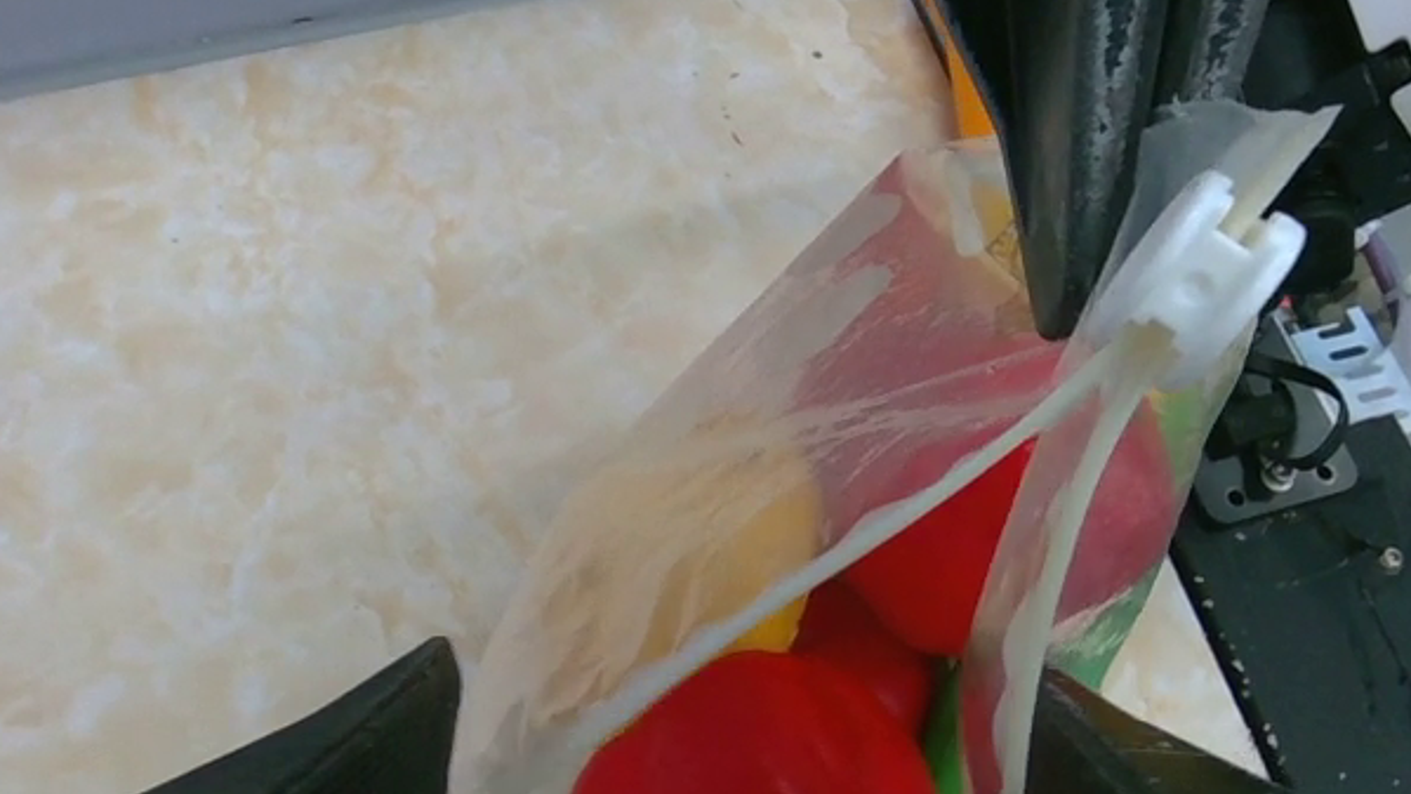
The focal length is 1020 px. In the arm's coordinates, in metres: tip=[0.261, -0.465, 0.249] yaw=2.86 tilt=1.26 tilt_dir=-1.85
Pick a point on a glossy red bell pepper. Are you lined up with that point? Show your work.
Glossy red bell pepper: at (799, 778)
Spot straight below the gripper: (719, 716)
Gap right in the image: about 0.015 m
Gap up in the image: about -0.011 m
Image right, in the arm's axes = (cos(yaw), sin(yaw)) = (cos(2.86), sin(2.86)) = (-0.961, 0.278)
Image up, in the arm's axes = (-sin(yaw), cos(yaw)) = (-0.278, -0.961)
Move = gap right * image right + gap up * image up = 0.015 * (-0.961, 0.278) + (-0.011) * (-0.278, -0.961) = (-0.011, 0.015) m
Goal = tip + move = (0.261, -0.465) + (-0.011, 0.015) = (0.250, -0.450) m
Distance to move = sqrt((-0.011)^2 + 0.015^2) = 0.019 m
Lined up (within 0.02 m)? 0.019 < 0.02, so yes
